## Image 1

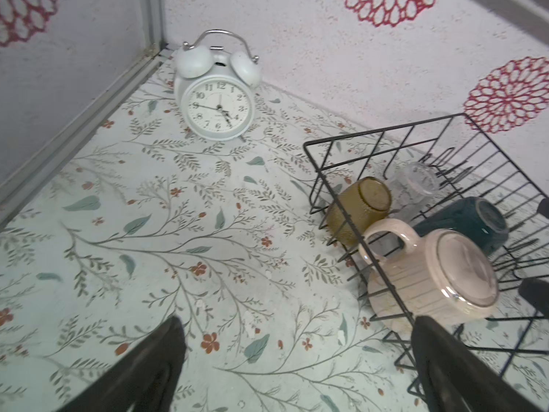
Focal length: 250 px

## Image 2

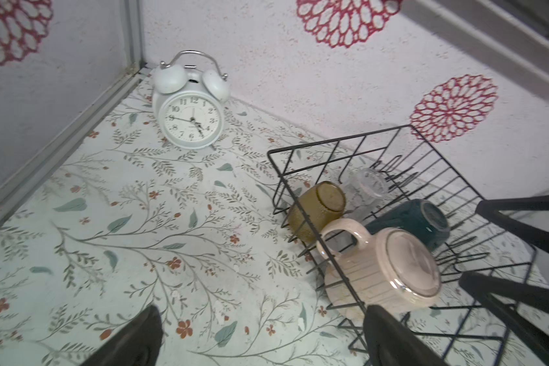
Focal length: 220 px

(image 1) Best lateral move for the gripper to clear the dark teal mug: left.
